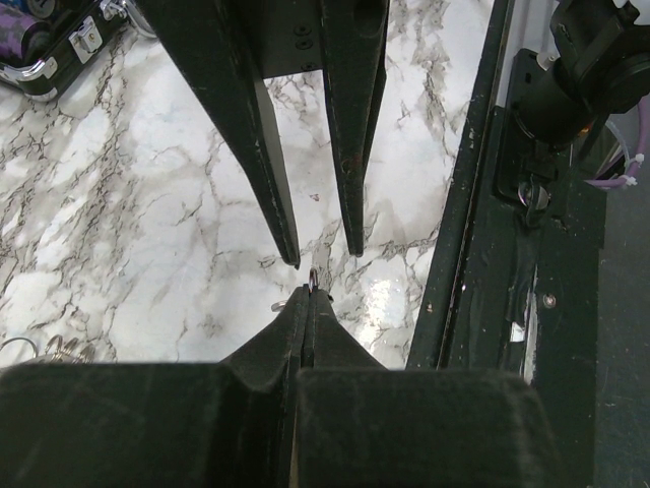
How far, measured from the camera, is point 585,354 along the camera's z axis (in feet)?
1.047

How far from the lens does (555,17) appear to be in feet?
1.035

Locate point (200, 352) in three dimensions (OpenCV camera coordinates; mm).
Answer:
(-86, 70, 268)

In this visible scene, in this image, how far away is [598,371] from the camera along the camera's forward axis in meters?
0.316

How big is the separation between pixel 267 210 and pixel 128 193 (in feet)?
0.691

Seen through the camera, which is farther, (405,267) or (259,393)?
(405,267)

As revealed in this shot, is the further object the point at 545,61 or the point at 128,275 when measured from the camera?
the point at 545,61

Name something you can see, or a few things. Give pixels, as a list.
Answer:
- small metal ring (312, 276)

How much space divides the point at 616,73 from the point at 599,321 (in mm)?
195

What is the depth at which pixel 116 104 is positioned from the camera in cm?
32.4

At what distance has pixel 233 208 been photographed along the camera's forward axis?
0.310 metres

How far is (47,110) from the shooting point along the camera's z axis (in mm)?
311

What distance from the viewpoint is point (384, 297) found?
12.11 inches

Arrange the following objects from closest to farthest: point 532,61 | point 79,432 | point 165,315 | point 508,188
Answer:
1. point 79,432
2. point 165,315
3. point 508,188
4. point 532,61

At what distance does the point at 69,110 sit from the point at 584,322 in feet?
1.494

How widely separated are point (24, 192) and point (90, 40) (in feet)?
0.425

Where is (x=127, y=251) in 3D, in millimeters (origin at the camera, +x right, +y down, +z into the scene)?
(-143, 2, 283)

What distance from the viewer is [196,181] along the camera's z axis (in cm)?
31.3
